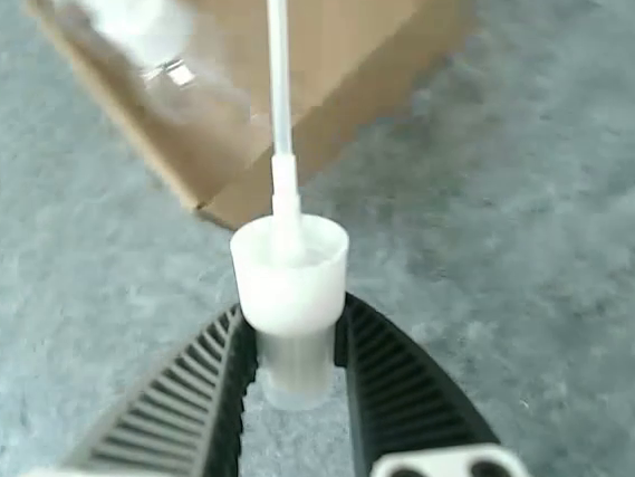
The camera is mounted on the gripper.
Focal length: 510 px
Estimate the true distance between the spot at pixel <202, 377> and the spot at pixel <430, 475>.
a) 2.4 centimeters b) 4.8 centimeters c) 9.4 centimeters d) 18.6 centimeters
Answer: b
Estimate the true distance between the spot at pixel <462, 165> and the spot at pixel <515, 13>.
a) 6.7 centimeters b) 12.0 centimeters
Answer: a
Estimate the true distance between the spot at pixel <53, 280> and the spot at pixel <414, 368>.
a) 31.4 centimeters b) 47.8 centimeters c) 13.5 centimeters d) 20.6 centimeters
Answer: d
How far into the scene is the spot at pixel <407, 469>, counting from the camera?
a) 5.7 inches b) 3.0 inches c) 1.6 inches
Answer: b
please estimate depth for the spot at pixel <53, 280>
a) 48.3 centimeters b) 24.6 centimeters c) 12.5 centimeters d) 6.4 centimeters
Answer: b
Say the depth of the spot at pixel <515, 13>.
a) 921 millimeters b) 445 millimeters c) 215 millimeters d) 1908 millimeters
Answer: c
